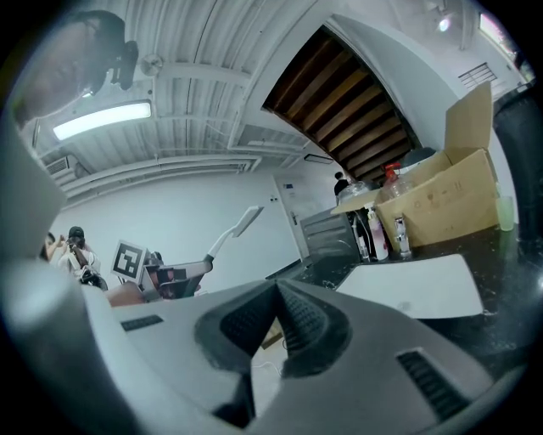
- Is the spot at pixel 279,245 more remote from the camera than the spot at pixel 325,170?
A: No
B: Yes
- A: No
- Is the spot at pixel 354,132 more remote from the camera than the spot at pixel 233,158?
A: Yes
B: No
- B: No
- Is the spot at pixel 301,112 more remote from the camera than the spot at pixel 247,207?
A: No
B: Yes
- A: No
